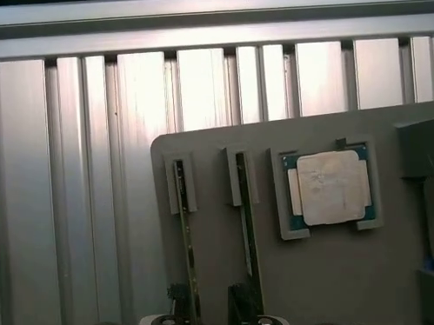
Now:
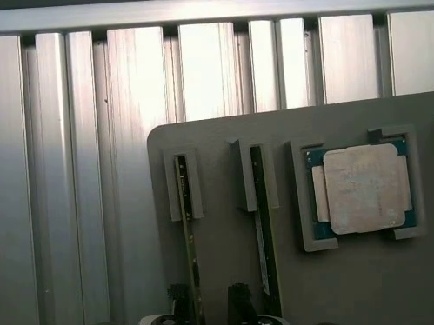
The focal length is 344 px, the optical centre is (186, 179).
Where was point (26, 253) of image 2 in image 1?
[48, 241]
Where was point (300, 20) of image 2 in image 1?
[279, 46]
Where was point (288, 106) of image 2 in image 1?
[269, 117]
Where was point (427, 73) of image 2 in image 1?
[387, 90]
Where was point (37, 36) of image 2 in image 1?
[59, 59]
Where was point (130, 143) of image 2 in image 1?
[136, 149]
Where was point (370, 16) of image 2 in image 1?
[338, 42]
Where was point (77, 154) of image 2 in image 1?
[92, 158]
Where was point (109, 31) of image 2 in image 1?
[118, 55]
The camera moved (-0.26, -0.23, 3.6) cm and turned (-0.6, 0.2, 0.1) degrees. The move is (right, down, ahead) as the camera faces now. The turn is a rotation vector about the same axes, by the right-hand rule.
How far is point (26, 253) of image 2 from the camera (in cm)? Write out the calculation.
Same point in image 1: (48, 241)
Lens distortion: small
Corrected for the turn = (48, 241) rotated by (0.6, -0.2, -0.1) degrees = (47, 238)
Shift in x = 47 - 26 = 21 px
Pixels from centre = 47 - 186 = -139 px
Depth = (focal length · move right - pixels from centre · move ahead) / shift = (344 · (-0.26) - (-139) · 3.6) / 21 = (-89.44 - (-500.4)) / 21 = 410.96 / 21 = 19.6 cm
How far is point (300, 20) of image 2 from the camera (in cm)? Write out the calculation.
Same point in image 1: (279, 46)
Lens distortion: small
Corrected for the turn = (279, 46) rotated by (0.6, -0.2, -0.1) degrees = (278, 42)
Shift in x = 278 - 300 = -22 px
Pixels from centre = 278 - 186 = 92 px
Depth = (focal length · move right - pixels from centre · move ahead) / shift = (344 · (-0.26) - 92 · 3.6) / (-22) = (-89.44 - 331.2) / (-22) = -420.64 / (-22) = 19.1 cm
